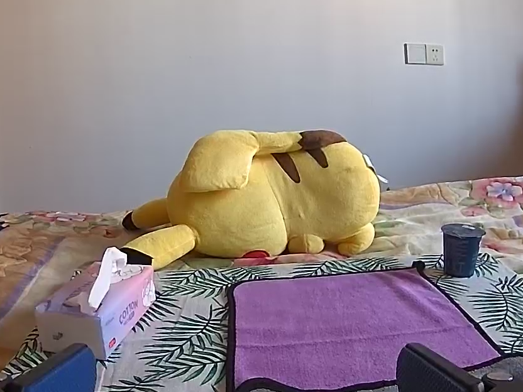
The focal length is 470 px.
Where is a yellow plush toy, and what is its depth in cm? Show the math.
Position in the image: (271, 200)
Edges: (166, 194), (380, 193)
Apparent span = √((380 − 166)² + (194 − 193)²) = 214 px
Physical span ≈ 37.2 cm
Distance = focal length × physical span ÷ apparent span = 470 × 37.2 ÷ 214 = 81.7 cm
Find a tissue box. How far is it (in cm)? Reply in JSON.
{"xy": [101, 313], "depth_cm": 45.1}
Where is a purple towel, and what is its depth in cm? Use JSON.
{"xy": [346, 326], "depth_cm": 50.3}
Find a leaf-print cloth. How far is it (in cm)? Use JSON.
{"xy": [183, 345], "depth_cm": 49.2}
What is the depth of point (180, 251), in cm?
74.1
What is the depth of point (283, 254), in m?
0.816
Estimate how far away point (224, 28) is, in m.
1.623
